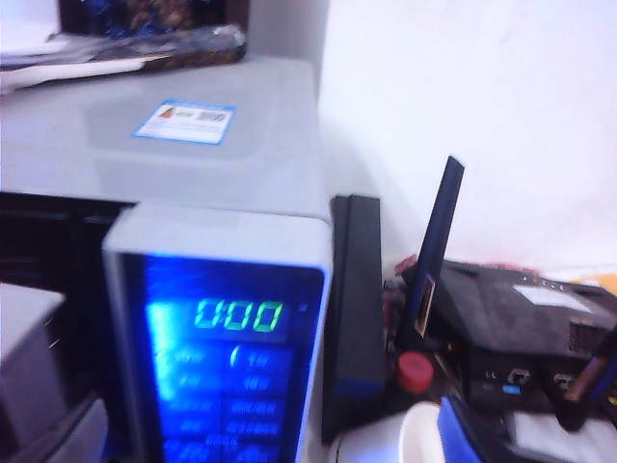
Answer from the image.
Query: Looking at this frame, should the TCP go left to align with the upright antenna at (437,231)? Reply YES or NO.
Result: NO
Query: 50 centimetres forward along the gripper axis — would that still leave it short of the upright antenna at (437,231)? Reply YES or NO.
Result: NO
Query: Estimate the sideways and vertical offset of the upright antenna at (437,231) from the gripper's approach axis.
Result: 11.3 centimetres to the right; 12.4 centimetres down
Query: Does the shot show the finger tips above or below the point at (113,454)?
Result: above
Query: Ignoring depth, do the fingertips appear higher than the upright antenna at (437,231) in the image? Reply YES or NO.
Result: NO
